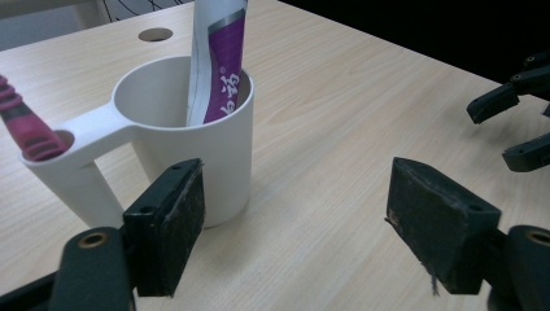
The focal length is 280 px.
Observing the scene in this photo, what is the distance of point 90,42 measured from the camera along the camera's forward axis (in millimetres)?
396

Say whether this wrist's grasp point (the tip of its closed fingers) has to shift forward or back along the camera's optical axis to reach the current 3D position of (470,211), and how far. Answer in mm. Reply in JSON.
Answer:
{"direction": "back", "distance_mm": 48}

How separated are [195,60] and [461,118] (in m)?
0.30

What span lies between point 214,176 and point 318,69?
0.26 m

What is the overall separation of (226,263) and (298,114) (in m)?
0.17

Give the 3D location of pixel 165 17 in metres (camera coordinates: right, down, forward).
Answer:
(-0.183, -0.231, 0.467)

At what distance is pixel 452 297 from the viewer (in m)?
0.18

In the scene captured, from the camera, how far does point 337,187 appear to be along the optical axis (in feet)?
0.78

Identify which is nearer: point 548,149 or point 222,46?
point 222,46

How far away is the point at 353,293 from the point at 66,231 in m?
0.20

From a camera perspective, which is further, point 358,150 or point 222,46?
point 358,150

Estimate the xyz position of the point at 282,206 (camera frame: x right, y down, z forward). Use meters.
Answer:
(0.005, 0.040, 0.221)

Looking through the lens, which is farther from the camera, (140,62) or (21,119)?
(140,62)

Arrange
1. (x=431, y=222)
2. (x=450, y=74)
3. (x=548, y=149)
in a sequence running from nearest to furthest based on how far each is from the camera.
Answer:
1. (x=431, y=222)
2. (x=548, y=149)
3. (x=450, y=74)

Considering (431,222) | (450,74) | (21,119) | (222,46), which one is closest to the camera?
(431,222)

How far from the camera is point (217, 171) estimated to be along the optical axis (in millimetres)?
164

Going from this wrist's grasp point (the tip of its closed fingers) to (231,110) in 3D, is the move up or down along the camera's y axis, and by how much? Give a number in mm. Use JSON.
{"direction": "up", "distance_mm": 34}

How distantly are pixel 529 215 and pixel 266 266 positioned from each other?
21.7cm

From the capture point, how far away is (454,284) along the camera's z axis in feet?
0.23

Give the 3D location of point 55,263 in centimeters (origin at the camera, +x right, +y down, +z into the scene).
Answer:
(-14.3, 7.0, 18.2)

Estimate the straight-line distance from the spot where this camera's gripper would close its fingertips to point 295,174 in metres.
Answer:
0.13

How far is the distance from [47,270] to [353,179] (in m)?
0.23

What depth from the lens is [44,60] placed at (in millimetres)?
356

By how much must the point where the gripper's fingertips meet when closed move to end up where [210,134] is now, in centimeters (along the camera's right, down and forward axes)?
(-4.2, -1.8, 2.8)

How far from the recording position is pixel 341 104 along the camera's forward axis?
32.0 cm

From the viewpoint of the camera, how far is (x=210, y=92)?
0.16m

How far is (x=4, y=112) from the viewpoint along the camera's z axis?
3.94 inches
